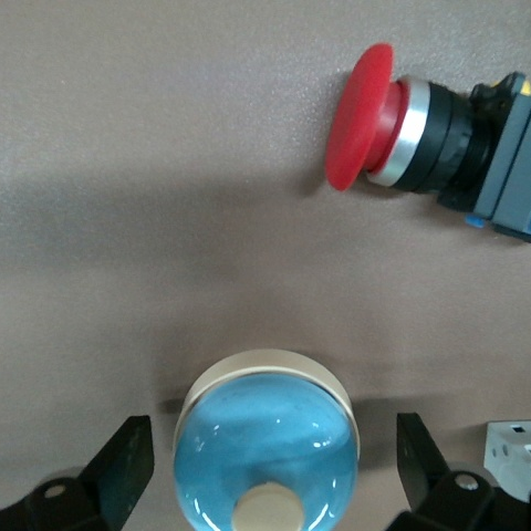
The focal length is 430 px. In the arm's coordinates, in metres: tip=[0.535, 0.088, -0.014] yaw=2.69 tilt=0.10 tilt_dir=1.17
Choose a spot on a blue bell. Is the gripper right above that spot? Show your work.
Blue bell: pixel (268, 449)
Spot straight below the gripper: (274, 423)
Gap right in the picture ~ 0.001 m
Gap up in the picture ~ 0.018 m, ignoring height (the point only appears below the landing spot because of the viewpoint)
Picture right, in the arm's axes = (cos(yaw), sin(yaw)) = (cos(2.69), sin(2.69)) = (-0.900, 0.436)
Picture up, in the arm's axes = (-sin(yaw), cos(yaw)) = (-0.436, -0.900)
Move = gap right * picture right + gap up * picture up = 0.001 * (-0.900, 0.436) + 0.018 * (-0.436, -0.900) = (-0.009, -0.016) m
Target = tip + move = (0.535, 0.088) + (-0.009, -0.016) = (0.526, 0.072) m
Distance to move = sqrt((-0.009)**2 + (-0.016)**2) = 0.018 m
Lined up (within 0.02 m)? 0.018 < 0.02, so yes
